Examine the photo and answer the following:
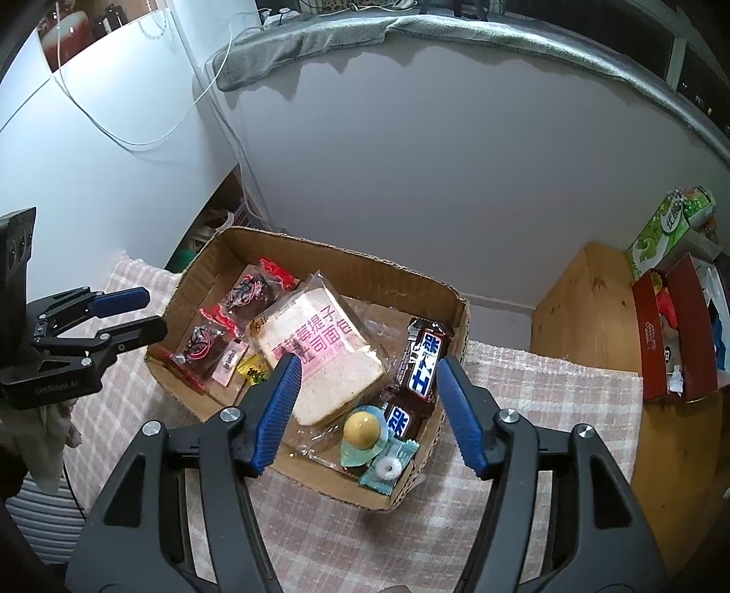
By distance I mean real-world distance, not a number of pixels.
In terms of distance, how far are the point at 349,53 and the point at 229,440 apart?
55.5 centimetres

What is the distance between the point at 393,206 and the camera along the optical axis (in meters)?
0.699

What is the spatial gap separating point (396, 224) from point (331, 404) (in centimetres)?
62.9

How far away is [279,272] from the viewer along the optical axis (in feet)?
0.889

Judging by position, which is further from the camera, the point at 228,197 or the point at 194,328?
the point at 228,197

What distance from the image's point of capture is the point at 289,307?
9.15 inches

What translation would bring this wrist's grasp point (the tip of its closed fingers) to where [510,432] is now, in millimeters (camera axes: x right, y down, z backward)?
(40, 4, 65)

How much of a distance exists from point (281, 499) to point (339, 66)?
63.6 cm

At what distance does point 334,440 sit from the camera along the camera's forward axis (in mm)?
208

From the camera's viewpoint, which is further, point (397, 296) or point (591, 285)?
point (591, 285)

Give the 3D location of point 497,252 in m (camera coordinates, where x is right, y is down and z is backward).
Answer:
(0.367, -0.101, -0.723)

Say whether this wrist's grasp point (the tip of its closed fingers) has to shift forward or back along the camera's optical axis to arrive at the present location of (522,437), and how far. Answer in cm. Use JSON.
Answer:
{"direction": "back", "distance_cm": 6.8}

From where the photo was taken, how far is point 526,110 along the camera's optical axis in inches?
14.43

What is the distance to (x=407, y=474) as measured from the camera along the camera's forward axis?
158 mm

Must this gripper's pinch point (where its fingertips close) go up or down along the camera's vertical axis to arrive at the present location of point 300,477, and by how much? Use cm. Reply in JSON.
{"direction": "down", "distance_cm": 8.9}

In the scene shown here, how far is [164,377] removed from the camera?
0.663 ft

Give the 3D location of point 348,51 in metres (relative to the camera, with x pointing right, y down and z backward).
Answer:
(-0.031, -0.423, -0.368)

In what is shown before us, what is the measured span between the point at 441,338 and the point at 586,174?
0.519m

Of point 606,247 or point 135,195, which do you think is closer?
point 135,195

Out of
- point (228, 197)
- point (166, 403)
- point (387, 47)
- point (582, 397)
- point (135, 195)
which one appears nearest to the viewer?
point (582, 397)

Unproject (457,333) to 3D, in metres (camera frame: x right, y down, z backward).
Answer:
(0.075, 0.037, -0.220)

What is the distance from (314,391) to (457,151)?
0.518 m

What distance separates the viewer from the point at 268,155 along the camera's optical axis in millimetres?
645

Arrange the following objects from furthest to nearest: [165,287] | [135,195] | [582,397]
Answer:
[135,195] → [165,287] → [582,397]

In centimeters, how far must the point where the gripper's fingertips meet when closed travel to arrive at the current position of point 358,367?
7.6

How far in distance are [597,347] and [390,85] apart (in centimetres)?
67.2

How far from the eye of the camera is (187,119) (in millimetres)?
464
